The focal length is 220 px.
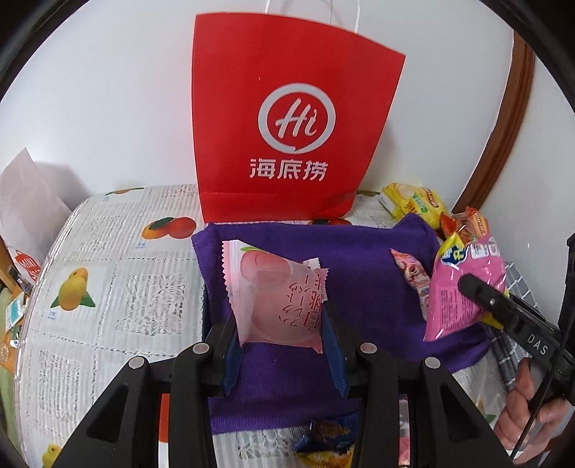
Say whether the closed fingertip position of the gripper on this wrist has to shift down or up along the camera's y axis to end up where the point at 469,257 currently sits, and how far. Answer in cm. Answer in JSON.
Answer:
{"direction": "up", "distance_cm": 2.8}

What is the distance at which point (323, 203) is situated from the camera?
1.013 feet

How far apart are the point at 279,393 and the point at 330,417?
0.172ft

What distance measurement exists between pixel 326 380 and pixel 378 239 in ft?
0.667

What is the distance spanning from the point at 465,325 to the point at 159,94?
0.477 metres

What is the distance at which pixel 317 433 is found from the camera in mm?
121

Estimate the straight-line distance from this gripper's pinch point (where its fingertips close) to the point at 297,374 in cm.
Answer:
9.3

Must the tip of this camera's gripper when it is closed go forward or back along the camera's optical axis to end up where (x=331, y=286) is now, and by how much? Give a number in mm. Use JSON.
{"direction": "forward", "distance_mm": 121}

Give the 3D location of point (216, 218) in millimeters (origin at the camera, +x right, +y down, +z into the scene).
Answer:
(-95, -44, 302)

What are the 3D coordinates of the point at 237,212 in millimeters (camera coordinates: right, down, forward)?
(-63, -52, 299)

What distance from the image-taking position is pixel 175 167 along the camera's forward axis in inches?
13.24

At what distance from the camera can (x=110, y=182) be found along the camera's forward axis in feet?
1.035

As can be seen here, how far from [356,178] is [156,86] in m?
0.331

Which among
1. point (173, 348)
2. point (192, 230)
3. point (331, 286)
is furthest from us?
point (192, 230)

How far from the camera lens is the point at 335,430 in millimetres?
120

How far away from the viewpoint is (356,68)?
16.2 cm

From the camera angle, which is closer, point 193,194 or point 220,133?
point 220,133

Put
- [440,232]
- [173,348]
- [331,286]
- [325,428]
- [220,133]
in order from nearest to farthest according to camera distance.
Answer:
[325,428]
[173,348]
[220,133]
[331,286]
[440,232]

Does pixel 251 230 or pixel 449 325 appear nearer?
pixel 449 325

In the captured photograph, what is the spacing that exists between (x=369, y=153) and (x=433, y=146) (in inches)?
10.99

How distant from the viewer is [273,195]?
28.4 cm

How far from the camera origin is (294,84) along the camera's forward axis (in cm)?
17.3

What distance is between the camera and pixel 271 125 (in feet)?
0.684

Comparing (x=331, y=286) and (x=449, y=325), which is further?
(x=331, y=286)

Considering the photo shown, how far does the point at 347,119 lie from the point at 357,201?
0.212 metres

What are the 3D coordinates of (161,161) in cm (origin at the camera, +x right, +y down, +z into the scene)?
(-21.2, -15.3, 32.2)

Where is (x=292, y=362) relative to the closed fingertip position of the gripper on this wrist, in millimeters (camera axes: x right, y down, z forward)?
(9, 69, 55)
